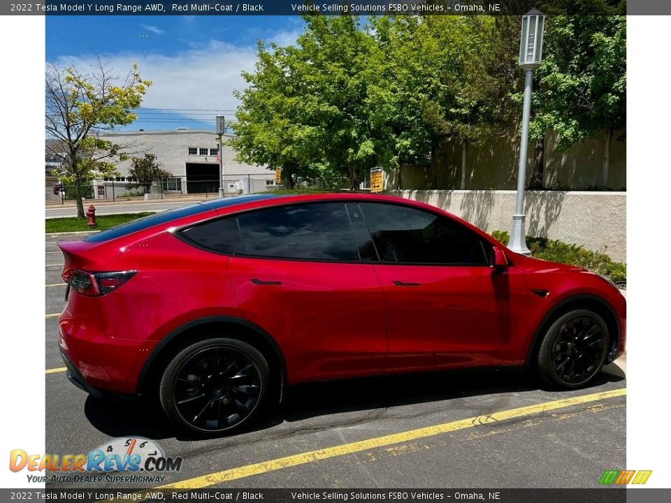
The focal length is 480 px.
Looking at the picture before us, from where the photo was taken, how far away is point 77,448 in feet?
10.2

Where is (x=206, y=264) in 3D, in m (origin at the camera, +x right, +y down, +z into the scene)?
(-0.84, 0.08, 3.15)

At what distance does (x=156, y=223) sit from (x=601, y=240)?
8330mm

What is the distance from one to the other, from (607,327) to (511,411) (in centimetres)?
119

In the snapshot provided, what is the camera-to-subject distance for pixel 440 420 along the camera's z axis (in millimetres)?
3494

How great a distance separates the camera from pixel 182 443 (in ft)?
10.3

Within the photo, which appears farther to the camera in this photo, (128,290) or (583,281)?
(583,281)

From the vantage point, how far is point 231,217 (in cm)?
336

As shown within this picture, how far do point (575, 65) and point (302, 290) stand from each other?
8.72 metres

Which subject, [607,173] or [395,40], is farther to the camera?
[395,40]

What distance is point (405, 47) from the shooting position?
15.4 m

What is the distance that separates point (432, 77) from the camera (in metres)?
14.1

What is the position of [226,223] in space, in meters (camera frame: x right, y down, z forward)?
(-0.75, -0.19, 3.34)

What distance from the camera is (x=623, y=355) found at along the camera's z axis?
191 inches

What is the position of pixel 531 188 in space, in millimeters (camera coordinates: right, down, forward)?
(5073, -1637, 12508)

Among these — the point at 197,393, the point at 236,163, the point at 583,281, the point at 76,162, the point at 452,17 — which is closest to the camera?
the point at 197,393

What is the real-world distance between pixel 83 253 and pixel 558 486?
10.5ft

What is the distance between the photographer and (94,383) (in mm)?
3008

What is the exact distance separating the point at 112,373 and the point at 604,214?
876cm

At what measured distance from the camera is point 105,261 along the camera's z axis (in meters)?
3.02

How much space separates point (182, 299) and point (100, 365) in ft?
2.06

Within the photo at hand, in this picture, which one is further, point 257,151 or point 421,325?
point 257,151

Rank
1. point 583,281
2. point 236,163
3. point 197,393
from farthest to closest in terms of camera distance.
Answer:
point 236,163
point 583,281
point 197,393
